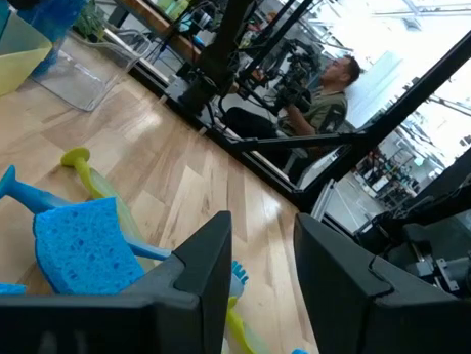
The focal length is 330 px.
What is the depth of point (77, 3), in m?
0.441
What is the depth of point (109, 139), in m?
0.414
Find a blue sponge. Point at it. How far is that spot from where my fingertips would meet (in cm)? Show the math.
Where the fingertips would meet: at (269, 229), depth ≈ 11.0 cm
Blue sponge: at (89, 266), depth ≈ 23.7 cm
Forward = object depth − fingertip depth = 23.7 − 11.0 = 12.7 cm
Right of the fingertips ≈ -11.8 cm
Down from the fingertips ≈ 4.9 cm
Distance = √(forward² + right² + down²) = √(12.7² + (-11.8)² + 4.9²) = 18.0 cm
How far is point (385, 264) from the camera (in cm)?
7.2
